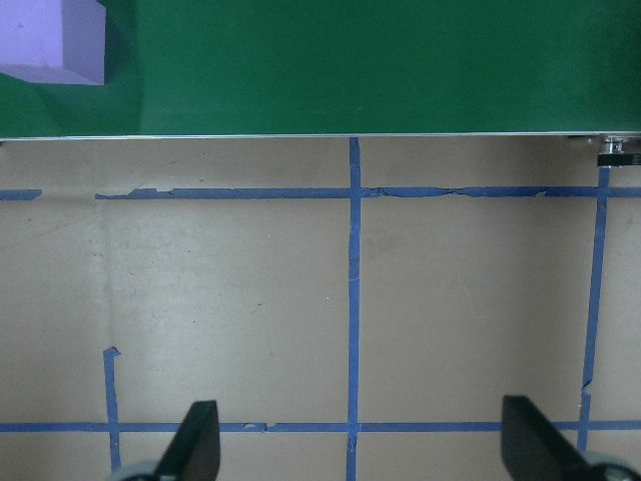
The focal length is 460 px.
How far off is the spot at [248, 448] from whoever took this picture? (in centimeters) Digits only.
Answer:
48.4
how far away is the spot at [375, 148] from the spot at [248, 448]
(in centimeters) Digits only.
Answer:
33.4
Is the spot at [496, 356] located more distant from the camera compared to the spot at [252, 70]? Write 1 for yes and 0 for no.
Answer:
1
